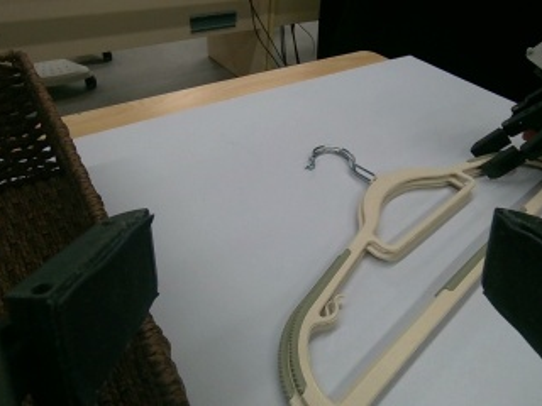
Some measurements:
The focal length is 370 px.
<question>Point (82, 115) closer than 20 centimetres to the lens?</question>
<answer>no</answer>
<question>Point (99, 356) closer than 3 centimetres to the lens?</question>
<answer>no</answer>
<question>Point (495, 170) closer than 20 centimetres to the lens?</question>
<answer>no</answer>
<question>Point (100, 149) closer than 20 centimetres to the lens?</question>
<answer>no</answer>
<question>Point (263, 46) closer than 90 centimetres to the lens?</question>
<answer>no</answer>
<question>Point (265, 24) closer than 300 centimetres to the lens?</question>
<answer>yes</answer>
